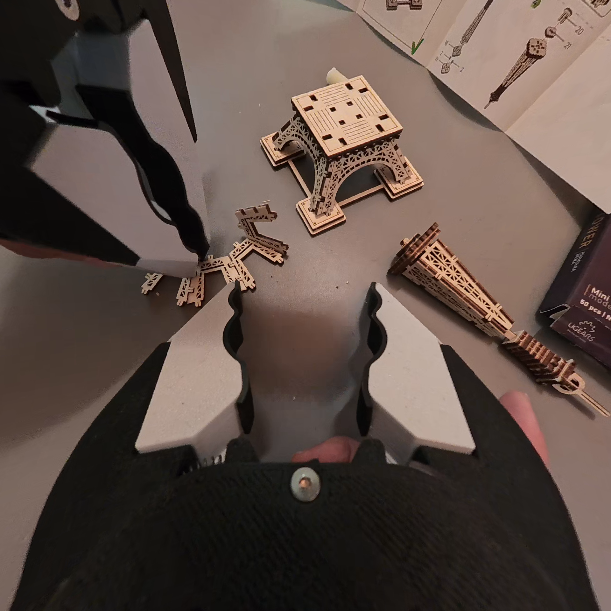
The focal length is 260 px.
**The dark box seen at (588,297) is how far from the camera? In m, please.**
0.131 m or so.

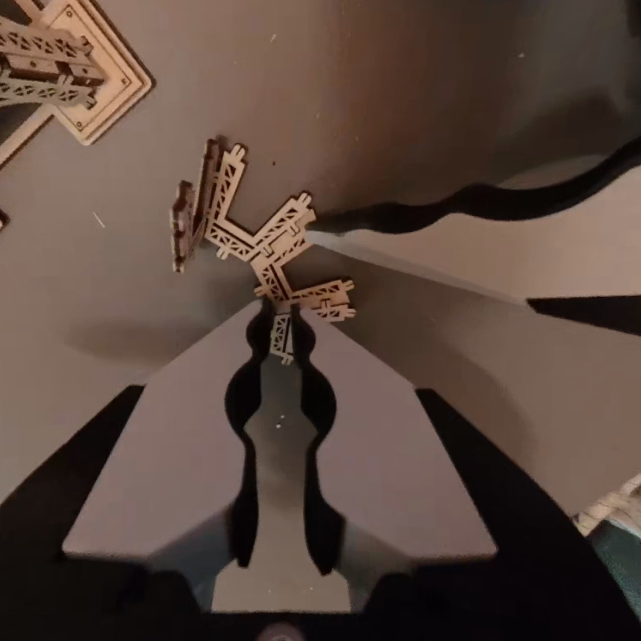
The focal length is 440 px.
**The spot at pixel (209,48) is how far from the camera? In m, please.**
0.114 m or so.

